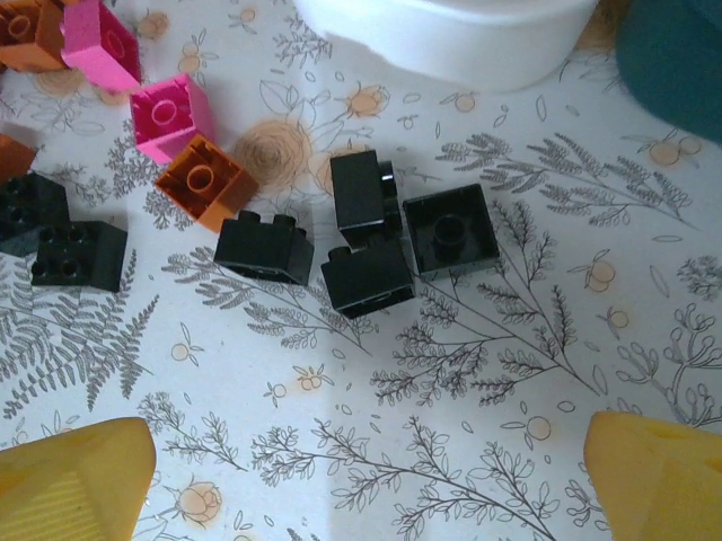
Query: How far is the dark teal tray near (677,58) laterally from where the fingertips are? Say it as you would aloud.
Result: One hundred nine millimetres right.
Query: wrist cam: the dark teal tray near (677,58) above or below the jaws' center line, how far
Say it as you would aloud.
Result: Seventy-five millimetres up.
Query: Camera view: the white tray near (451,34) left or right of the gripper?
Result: Right.
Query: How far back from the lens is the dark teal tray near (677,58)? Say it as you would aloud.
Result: One hundred fifty-two millimetres.
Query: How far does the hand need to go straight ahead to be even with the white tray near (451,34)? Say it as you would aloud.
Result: One hundred sixteen millimetres.
